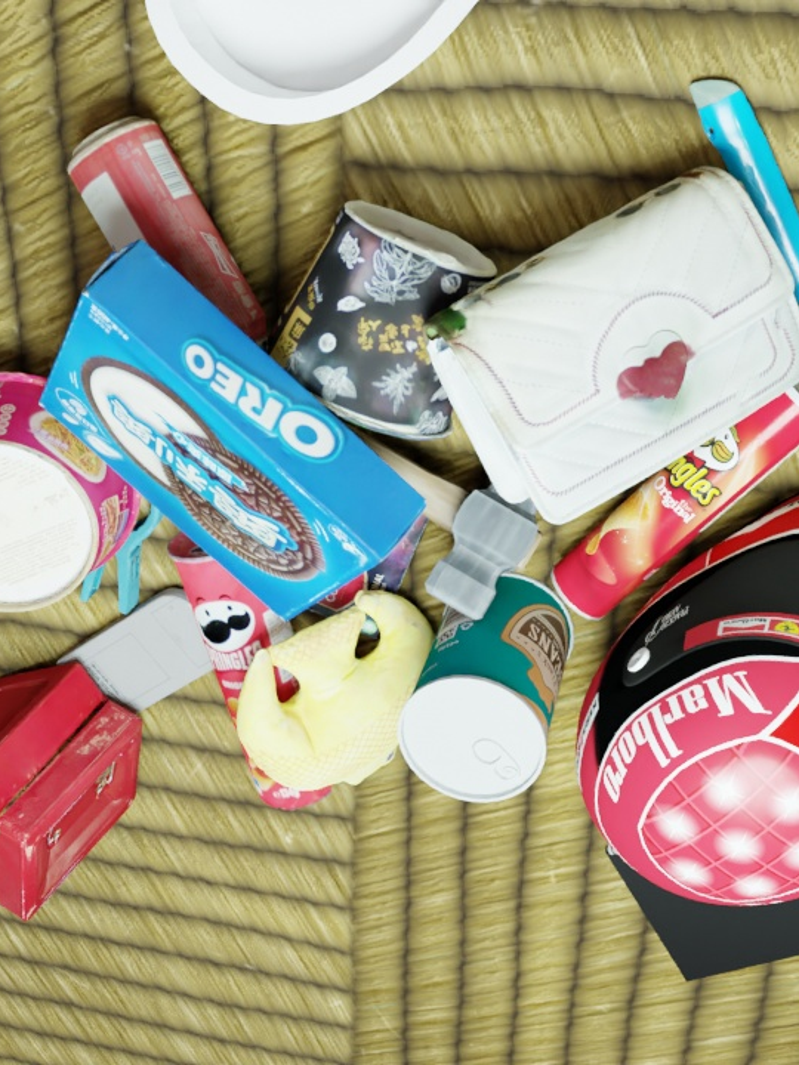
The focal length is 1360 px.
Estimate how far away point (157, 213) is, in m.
0.862
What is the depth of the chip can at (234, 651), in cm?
105.1
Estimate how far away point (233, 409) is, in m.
0.852
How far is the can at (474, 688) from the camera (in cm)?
95.6
